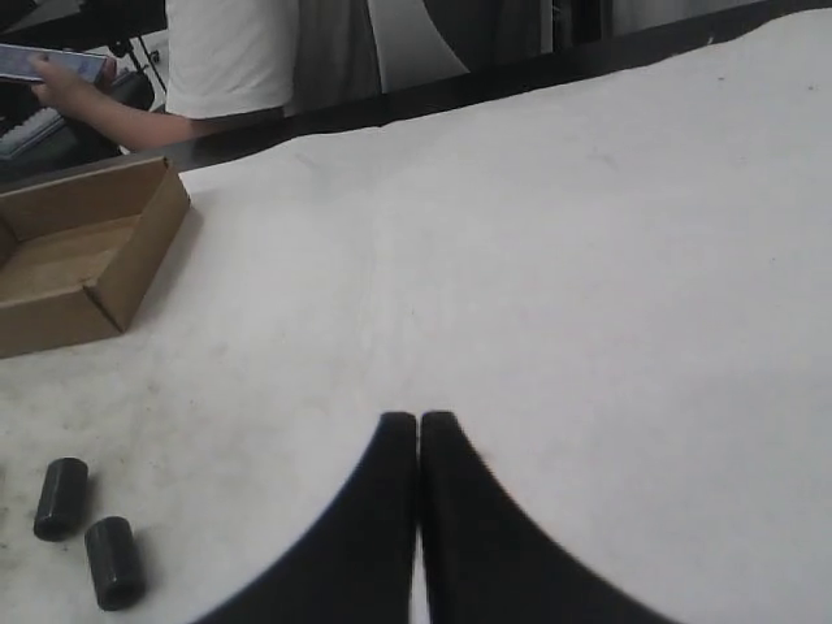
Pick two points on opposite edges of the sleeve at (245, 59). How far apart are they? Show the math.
Actual size ≈ 11.4 cm
Edge pixels: (170, 59), (294, 59)
Size in the image = 294 - 170 = 124 px
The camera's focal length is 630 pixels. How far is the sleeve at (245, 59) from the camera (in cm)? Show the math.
Distance from the camera = focal length × actual size / size in the image = 630 × 11.4 / 124 = 57.9 cm
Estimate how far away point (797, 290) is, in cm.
28.1
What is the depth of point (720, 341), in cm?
27.2
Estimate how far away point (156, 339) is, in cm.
36.5
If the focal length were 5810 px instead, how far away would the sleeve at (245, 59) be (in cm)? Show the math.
Distance from the camera = focal length × actual size / size in the image = 5810 × 11.4 / 124 = 534.1 cm
